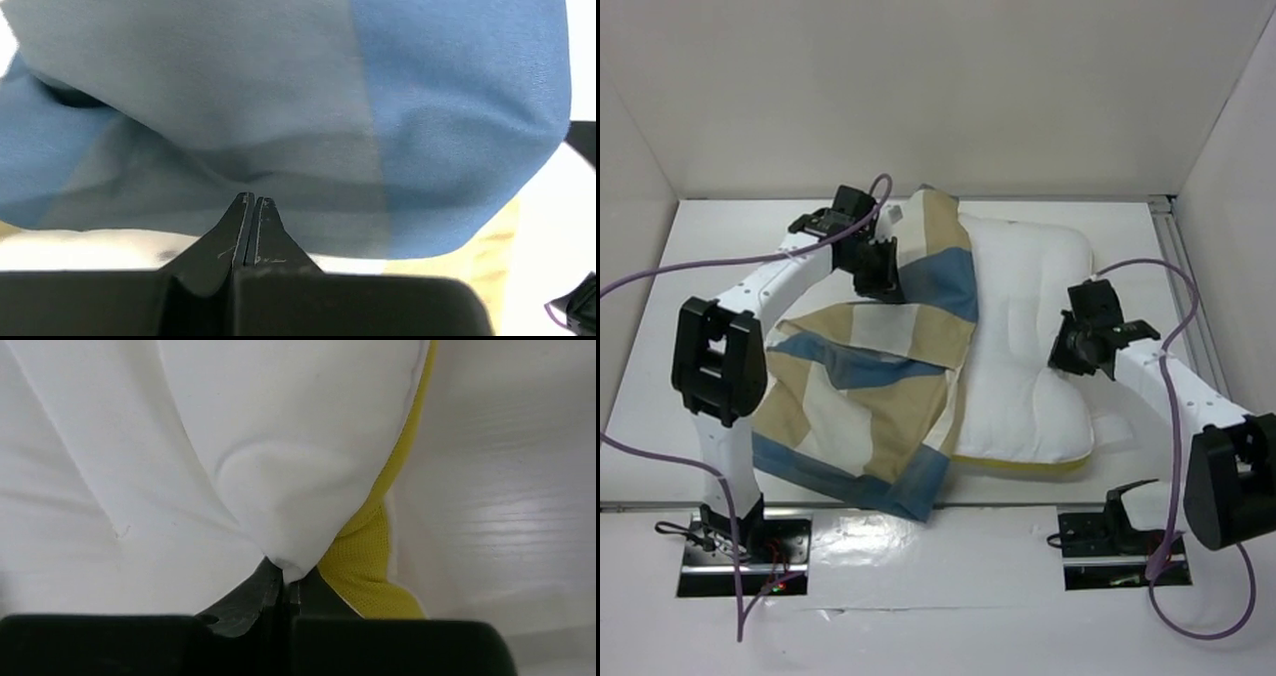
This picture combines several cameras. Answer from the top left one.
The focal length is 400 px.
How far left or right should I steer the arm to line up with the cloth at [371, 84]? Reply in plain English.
Measured sideways from the fingers, the position of the cloth at [371, 84] is 5.1 cm to the right.
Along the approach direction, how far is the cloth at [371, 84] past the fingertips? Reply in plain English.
The forward offset of the cloth at [371, 84] from the gripper's fingertips along the gripper's pointing direction is 5.8 cm.
